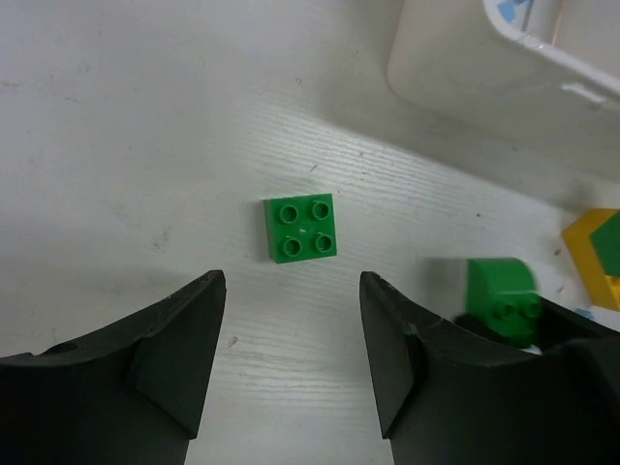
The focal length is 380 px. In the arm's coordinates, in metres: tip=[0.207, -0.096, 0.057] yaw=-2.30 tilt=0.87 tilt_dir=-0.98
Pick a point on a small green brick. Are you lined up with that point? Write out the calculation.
Small green brick: at (300, 222)
Where the gripper would land if lowered vertically: (277, 266)
Error right in the image ~ 0.010 m
Error up in the image ~ 0.022 m
Image right, in the arm's axes = (cos(yaw), sin(yaw)) = (cos(-2.30), sin(-2.30)) = (-0.666, -0.746)
Image up, in the arm's axes = (-sin(yaw), cos(yaw)) = (0.746, -0.666)
Move = error right * image right + error up * image up = 0.010 * (-0.666, -0.746) + 0.022 * (0.746, -0.666) = (0.010, -0.022) m
New position = tip + move = (0.207, -0.096) + (0.010, -0.022) = (0.217, -0.118) m
Length of the move = sqrt(0.010**2 + (-0.022)**2) = 0.024 m
Lined up (within 0.02 m)? 0.024 >= 0.02, so no
